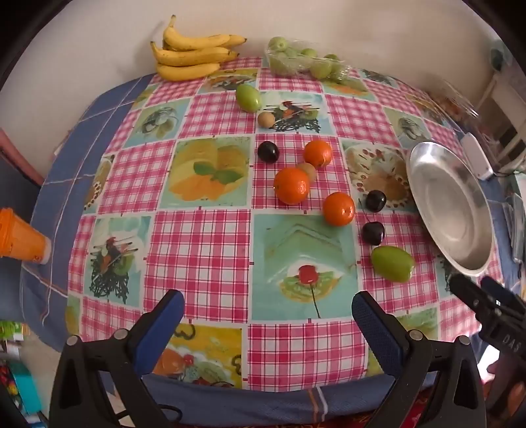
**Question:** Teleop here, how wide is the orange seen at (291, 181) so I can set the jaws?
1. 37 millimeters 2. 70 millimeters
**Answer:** 1

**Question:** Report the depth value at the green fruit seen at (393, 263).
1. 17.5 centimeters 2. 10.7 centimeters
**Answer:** 1

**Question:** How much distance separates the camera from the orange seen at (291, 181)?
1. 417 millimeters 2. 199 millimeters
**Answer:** 2

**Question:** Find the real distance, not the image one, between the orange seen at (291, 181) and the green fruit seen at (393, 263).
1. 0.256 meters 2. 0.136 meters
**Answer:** 2

